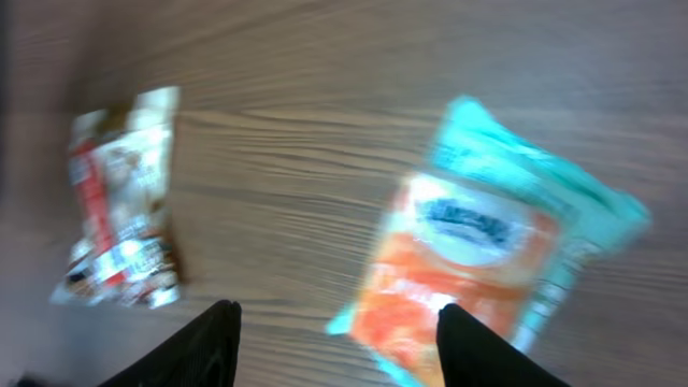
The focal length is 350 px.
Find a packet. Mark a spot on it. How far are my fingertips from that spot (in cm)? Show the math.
Where the fingertips would meet: at (340, 320), depth ≈ 9.5 cm
Packet: at (120, 270), depth ≈ 34.3 cm
Forward = object depth − fingertip depth = 34.3 − 9.5 = 24.8 cm
Right of the fingertips ≈ -21.8 cm
Down from the fingertips ≈ 4.3 cm
Straight-line distance = √(forward² + right² + down²) = √(24.8² + (-21.8)² + 4.3²) = 33.3 cm
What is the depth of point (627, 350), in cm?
20.1
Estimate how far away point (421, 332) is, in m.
0.13
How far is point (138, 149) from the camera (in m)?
0.35
